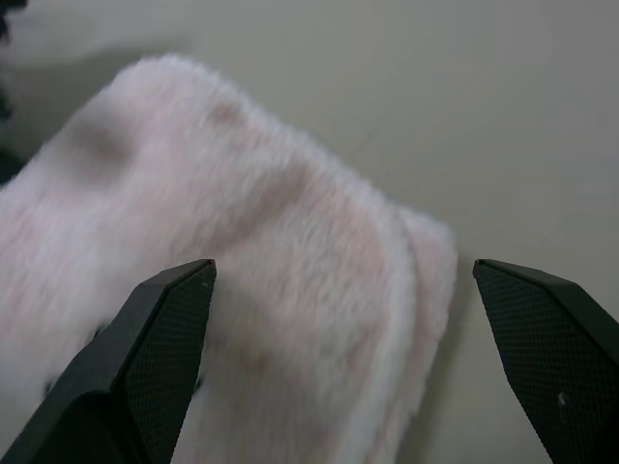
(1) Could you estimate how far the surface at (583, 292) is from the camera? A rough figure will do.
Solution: about 3 in
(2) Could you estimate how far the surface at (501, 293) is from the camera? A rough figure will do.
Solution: about 4 in
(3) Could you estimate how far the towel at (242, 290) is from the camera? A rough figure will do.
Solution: about 4 in
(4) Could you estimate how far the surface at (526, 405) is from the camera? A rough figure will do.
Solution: about 3 in
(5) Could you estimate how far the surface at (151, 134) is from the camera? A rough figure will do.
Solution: about 6 in
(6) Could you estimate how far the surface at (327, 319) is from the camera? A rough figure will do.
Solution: about 4 in
